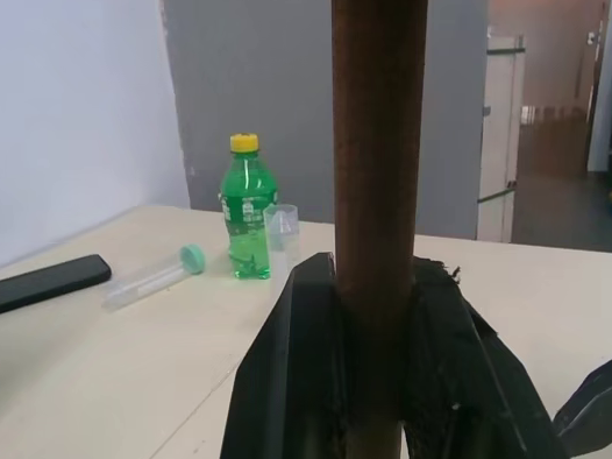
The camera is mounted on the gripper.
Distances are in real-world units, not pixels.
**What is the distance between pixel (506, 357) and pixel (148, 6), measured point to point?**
It's about 34.8in.

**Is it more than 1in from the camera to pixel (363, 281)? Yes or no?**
yes

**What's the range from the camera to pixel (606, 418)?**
Roughly 7.3in.

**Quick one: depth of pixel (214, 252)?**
Maybe 24.0in.

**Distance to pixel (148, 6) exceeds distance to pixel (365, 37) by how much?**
That's about 28.7in.

